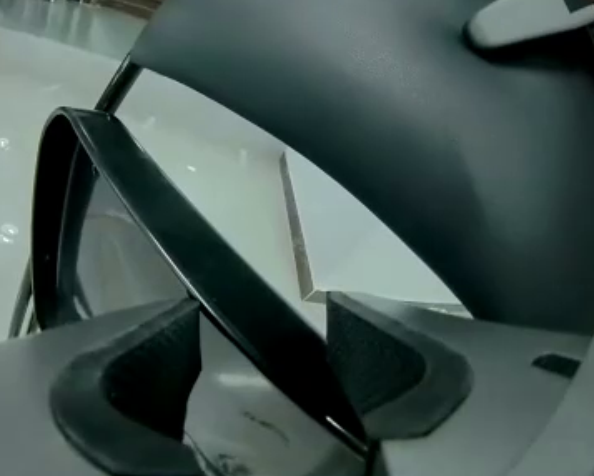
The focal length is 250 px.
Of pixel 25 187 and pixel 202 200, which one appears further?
pixel 202 200

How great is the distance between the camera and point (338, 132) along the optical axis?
0.496 feet

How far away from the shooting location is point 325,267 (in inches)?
44.03

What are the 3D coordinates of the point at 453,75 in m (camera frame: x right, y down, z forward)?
(0.102, -0.094, 0.125)

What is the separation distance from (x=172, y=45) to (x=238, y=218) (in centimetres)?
104.7

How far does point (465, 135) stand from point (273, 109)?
0.125 meters

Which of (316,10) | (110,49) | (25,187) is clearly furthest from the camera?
(110,49)

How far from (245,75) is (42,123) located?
56.55 inches

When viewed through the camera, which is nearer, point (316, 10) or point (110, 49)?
point (316, 10)

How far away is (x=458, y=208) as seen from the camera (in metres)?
0.143

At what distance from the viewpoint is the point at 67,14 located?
1.102 metres

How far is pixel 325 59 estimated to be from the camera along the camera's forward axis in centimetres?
13.5

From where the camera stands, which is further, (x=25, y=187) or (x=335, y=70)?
(x=25, y=187)

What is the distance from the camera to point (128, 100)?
1.191 meters

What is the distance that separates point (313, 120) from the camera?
15.3cm

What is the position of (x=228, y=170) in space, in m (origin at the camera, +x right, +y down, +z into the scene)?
(-0.389, -0.379, 1.362)

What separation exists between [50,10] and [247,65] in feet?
9.627

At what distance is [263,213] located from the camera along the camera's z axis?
4.237 ft

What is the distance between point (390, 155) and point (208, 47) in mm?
155

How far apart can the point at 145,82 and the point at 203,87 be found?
1506 mm

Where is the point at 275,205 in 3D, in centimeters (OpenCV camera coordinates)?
(-11.8, -17.7, 138.2)

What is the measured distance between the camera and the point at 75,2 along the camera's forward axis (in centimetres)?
137.8

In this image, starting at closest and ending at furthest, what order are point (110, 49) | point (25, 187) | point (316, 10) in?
point (316, 10)
point (25, 187)
point (110, 49)
